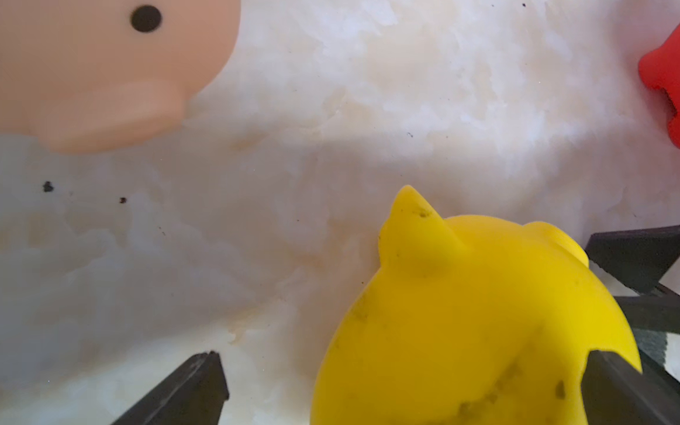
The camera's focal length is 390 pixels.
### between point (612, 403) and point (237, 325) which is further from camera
Point (237, 325)

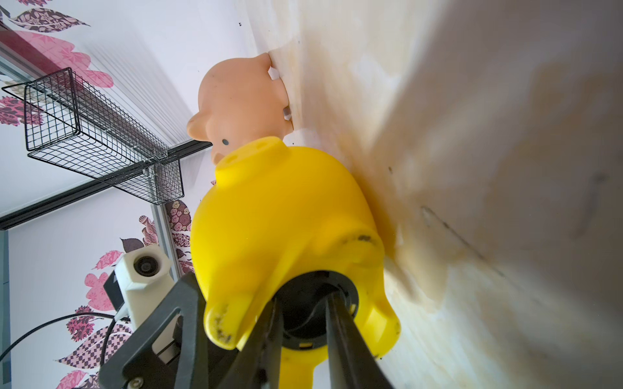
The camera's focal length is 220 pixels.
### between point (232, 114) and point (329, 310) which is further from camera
Point (232, 114)

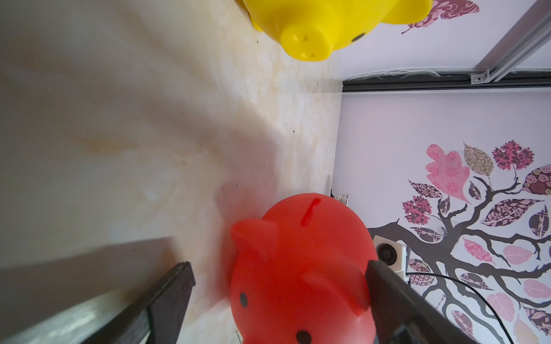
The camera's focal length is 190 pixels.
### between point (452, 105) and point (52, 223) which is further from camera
Point (452, 105)

